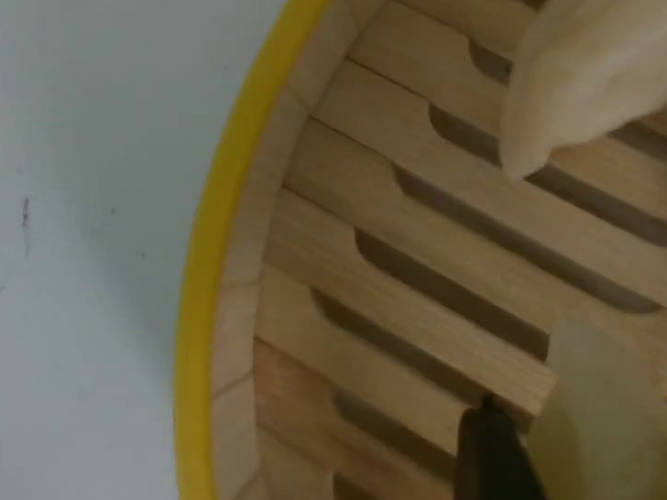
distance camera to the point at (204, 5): 0.177 metres.
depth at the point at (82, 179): 0.177 metres.
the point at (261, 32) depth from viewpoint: 0.174 metres.
